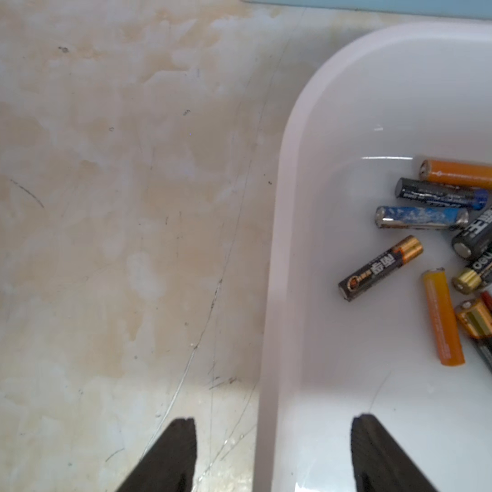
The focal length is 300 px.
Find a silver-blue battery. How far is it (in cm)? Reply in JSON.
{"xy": [392, 216], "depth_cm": 15.2}
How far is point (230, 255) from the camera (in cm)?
16.0
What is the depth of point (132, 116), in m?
0.17
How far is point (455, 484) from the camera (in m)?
0.15
